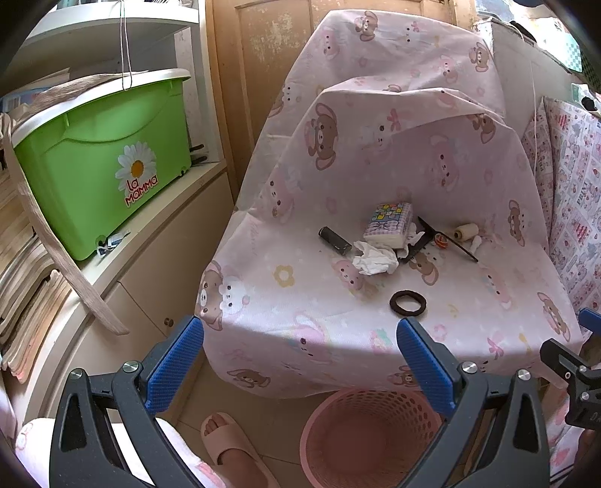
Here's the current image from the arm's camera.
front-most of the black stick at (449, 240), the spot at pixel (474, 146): The spot at pixel (474, 146)
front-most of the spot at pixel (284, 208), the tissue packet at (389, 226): The tissue packet at (389, 226)
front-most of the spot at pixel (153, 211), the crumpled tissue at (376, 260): The crumpled tissue at (376, 260)
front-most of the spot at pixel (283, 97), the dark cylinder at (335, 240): The dark cylinder at (335, 240)
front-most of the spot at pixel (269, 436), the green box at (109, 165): The green box at (109, 165)
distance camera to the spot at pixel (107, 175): 279 millimetres
